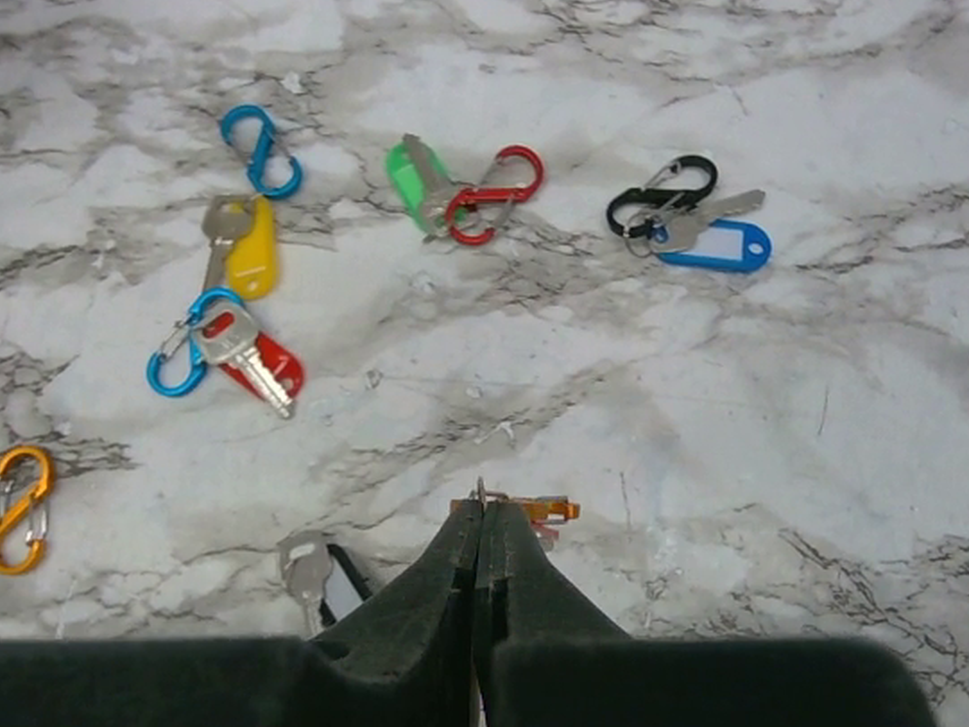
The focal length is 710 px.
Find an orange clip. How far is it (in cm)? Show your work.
Location: (8, 514)
Edge pixels: (12, 573), (27, 447)
Span in the image = sqrt((27 - 12)**2 + (573 - 447)**2) = 127 px
Actual span ~ 5.0 cm
Distance from the camera = focal length * actual span / span in the image = 710 * 5.0 / 127 = 28.0 cm
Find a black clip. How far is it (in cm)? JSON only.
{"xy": [665, 199], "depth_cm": 28.9}
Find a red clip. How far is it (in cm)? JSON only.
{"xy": [470, 196], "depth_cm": 29.3}
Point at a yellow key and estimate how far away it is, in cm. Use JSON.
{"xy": [251, 264], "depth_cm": 29.7}
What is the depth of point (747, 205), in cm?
28.9
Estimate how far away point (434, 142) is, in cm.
31.0
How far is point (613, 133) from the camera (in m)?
0.305
